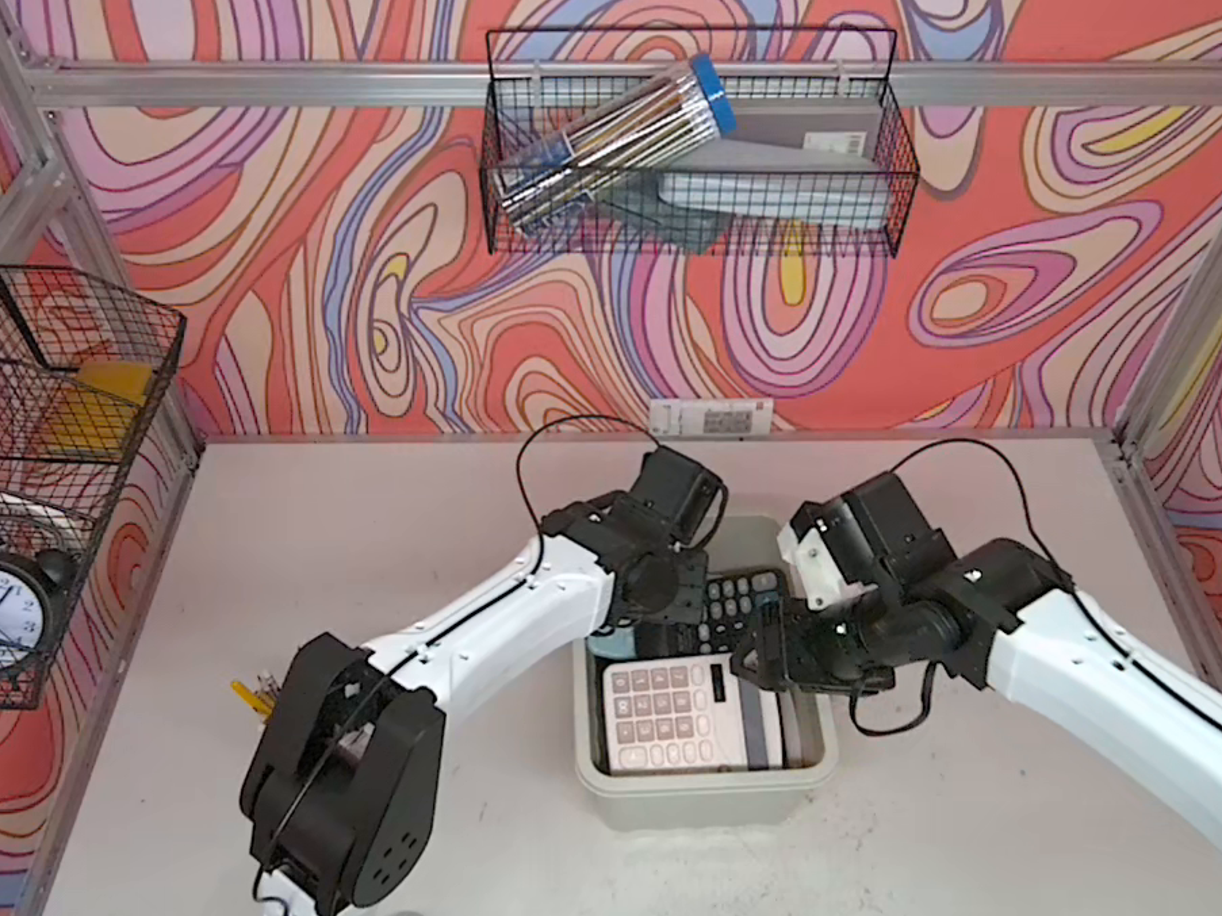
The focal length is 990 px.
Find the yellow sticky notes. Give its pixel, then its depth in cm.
(96, 414), 79.9 cm
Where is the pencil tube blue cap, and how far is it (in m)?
(688, 107), 0.791 m
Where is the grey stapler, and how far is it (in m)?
(804, 181), 0.898 m
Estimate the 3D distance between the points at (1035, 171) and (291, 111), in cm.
74.3
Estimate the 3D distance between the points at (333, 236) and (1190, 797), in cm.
92.8
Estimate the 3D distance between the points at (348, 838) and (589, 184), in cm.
55.3
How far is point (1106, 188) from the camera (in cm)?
102.7
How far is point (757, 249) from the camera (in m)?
1.080
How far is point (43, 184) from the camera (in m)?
0.937
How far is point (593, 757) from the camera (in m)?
0.809
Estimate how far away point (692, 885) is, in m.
0.880
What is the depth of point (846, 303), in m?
1.131
